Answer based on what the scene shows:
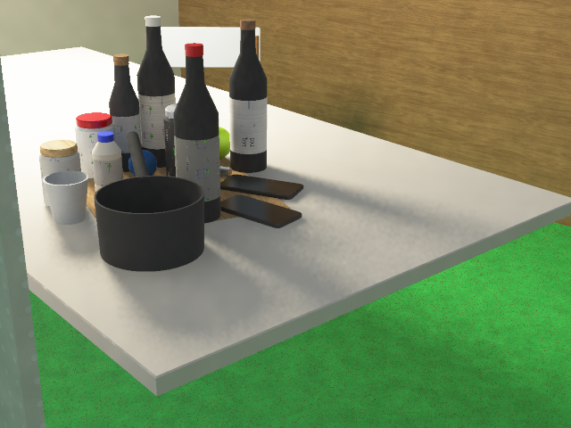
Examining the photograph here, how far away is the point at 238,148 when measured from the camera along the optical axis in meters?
1.62

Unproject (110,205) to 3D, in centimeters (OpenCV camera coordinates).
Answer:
(-28.4, -1.4, 129.9)

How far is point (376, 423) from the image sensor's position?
2192 millimetres

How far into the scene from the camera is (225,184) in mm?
1549

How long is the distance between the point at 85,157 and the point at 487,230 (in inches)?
30.42

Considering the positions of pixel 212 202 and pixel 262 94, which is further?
pixel 262 94

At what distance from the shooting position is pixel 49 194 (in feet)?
4.46

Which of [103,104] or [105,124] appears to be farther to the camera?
[103,104]

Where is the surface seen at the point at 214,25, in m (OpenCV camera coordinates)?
(-0.412, -1.095, 4.655)

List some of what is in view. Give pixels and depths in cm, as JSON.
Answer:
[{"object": "bottle", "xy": [198, 133], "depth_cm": 132.5}]

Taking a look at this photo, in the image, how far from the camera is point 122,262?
47.72 inches

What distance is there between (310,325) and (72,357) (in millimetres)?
1566

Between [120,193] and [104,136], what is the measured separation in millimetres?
214

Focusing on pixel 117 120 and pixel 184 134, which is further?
pixel 117 120

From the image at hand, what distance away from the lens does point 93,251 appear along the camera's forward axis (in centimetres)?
128.1

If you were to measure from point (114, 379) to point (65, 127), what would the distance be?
0.83 metres

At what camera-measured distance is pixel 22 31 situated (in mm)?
4109

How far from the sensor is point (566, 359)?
8.217 ft
